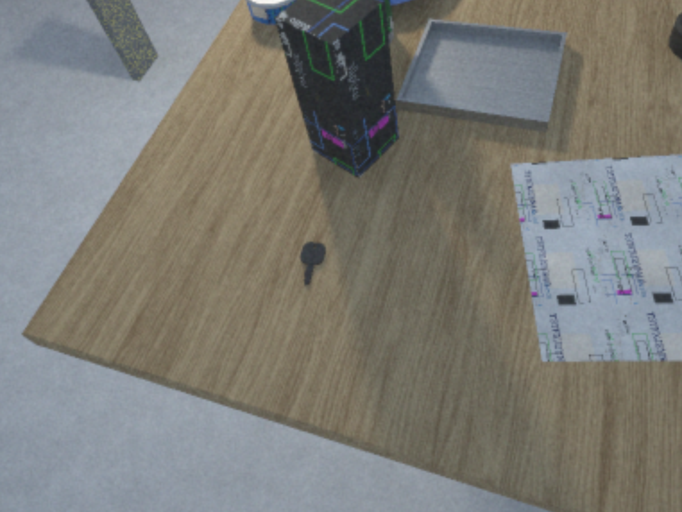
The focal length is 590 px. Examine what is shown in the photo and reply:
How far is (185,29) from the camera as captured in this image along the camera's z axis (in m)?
2.320

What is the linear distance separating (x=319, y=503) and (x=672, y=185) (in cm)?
107.1

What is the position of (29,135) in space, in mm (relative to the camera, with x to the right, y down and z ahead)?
(-1148, -450, 2128)

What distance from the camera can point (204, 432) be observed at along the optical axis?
4.870 ft

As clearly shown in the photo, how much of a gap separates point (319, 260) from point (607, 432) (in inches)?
11.08

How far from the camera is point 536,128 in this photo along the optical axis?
2.031ft

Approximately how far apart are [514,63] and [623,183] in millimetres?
198

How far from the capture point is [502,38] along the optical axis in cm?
69.8

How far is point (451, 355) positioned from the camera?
0.516 m

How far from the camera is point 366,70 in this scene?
52.5 cm

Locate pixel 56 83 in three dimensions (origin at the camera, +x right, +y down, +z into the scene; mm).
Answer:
(-1126, -688, 2262)

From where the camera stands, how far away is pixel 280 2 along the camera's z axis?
74.9cm

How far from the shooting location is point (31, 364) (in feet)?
5.408
